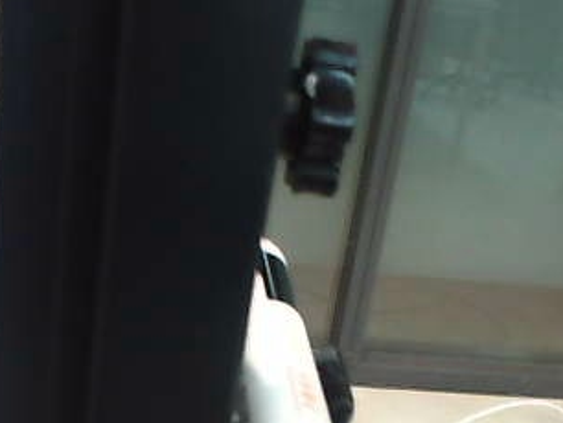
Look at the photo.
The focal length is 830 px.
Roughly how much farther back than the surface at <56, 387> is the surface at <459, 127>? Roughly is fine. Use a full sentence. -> Depth-wise, the surface at <459, 127> exceeds the surface at <56, 387> by 1481 mm.
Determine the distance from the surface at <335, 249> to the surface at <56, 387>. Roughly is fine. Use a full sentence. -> The 3D distance between the surface at <335, 249> and the surface at <56, 387> comes to 1568 mm.
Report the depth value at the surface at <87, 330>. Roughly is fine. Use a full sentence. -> The surface at <87, 330> sits 115 mm from the camera.
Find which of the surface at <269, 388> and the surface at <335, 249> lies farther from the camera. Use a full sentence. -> Between the surface at <269, 388> and the surface at <335, 249>, the object deeper in the scene is the surface at <335, 249>.
